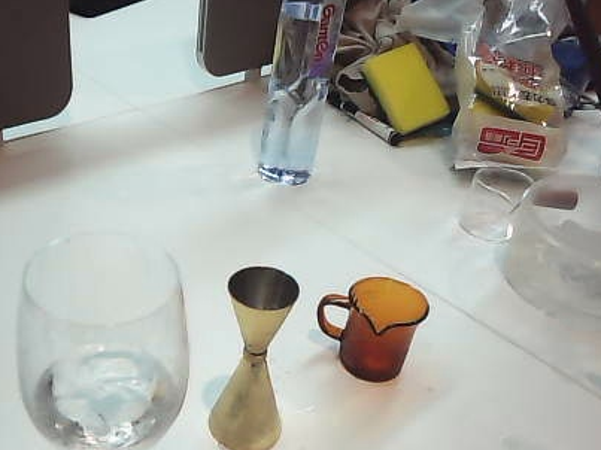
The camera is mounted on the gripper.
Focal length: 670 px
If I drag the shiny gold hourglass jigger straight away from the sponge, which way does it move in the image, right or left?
left
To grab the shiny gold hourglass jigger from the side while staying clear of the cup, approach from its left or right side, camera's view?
left
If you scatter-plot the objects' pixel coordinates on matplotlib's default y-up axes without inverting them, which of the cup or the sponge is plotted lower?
the sponge
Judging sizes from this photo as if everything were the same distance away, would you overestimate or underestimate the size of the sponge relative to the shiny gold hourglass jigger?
underestimate
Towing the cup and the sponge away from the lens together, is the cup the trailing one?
yes
